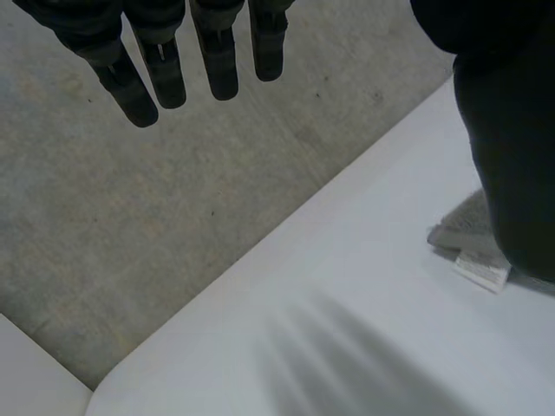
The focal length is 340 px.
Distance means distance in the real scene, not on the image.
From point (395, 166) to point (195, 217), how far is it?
1.183ft

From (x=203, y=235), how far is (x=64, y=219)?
0.756 ft

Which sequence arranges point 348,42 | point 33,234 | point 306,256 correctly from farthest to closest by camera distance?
point 348,42 → point 33,234 → point 306,256

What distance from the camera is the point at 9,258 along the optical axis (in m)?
0.55

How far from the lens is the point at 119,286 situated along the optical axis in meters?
0.60

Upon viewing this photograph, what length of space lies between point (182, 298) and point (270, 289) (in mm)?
243

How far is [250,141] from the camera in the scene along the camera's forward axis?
0.65 meters

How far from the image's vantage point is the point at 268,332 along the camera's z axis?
376 millimetres

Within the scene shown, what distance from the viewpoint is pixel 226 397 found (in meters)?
0.33

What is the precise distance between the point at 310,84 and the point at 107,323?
585 mm

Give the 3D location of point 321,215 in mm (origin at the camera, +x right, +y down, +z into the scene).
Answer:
(72, 7, 574)

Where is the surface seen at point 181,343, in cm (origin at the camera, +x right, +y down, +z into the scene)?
(-14.3, 19.7, 50.1)

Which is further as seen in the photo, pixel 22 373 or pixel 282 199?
pixel 282 199

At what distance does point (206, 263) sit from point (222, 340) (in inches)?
8.97

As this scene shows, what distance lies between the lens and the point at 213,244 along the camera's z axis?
64.2cm

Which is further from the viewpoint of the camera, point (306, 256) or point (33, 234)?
point (33, 234)

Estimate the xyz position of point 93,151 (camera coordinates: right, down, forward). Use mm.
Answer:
(-311, -100, 568)

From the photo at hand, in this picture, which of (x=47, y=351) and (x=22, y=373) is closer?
(x=22, y=373)

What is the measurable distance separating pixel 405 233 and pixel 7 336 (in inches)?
23.14

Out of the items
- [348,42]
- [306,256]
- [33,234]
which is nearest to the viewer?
[306,256]

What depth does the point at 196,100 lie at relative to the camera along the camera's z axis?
61.1cm

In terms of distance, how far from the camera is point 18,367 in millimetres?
482

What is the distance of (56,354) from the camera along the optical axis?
577 mm
